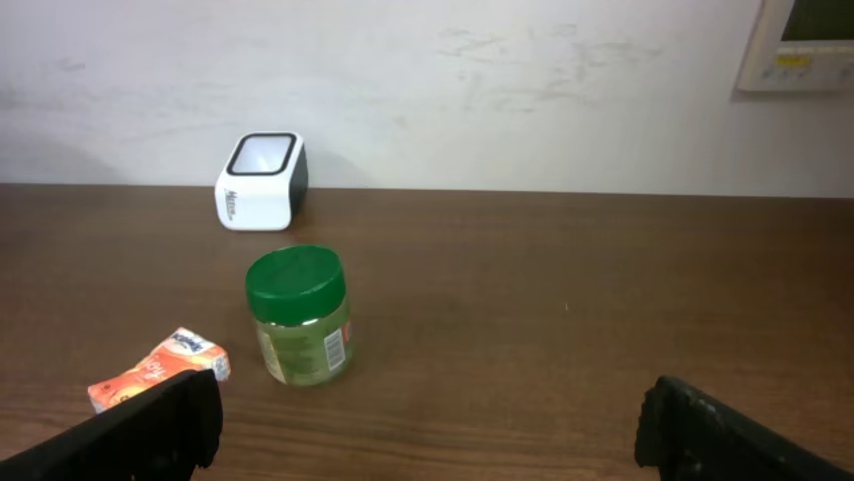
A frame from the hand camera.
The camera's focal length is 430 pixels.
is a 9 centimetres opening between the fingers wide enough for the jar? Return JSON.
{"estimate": true}
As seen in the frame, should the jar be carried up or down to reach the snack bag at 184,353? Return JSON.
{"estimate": "down"}
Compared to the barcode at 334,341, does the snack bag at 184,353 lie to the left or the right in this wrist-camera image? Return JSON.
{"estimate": "left"}
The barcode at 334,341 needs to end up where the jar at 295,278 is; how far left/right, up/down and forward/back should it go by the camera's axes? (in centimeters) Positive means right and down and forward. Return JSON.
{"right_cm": -2.3, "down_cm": -4.5, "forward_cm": -1.4}
